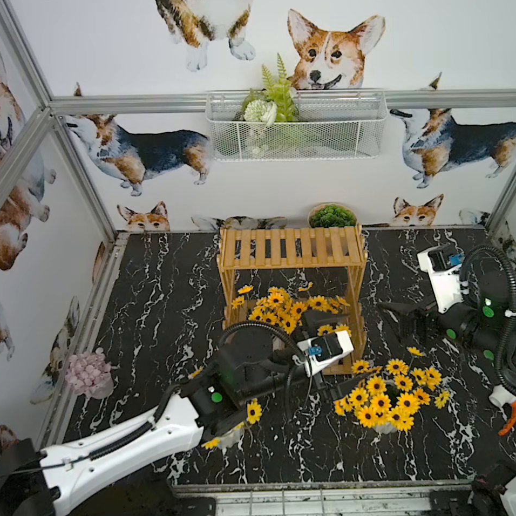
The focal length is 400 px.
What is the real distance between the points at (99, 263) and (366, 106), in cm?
88.2
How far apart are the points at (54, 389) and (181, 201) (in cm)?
59.6
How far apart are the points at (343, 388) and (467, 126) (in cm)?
78.7
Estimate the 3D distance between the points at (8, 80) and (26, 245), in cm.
33.8
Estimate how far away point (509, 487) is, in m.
0.65
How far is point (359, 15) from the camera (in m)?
0.83
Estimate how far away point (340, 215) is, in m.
1.11
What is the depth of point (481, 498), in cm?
66.6
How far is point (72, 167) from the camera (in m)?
1.05
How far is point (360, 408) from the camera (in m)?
0.75
